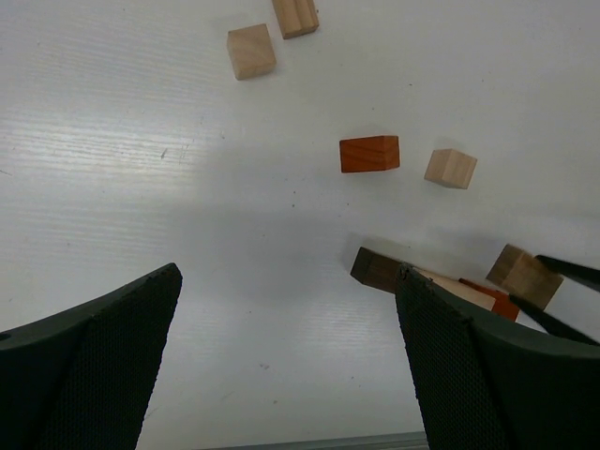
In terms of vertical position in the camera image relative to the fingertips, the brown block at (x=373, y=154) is further up.
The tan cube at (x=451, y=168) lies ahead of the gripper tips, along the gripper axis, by 17.1 centimetres.
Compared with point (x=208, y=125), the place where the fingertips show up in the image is lower.
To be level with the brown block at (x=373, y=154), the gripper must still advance 17.0 centimetres.
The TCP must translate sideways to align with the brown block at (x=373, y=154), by 6.8 centimetres to the right.
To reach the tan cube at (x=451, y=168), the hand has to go right.
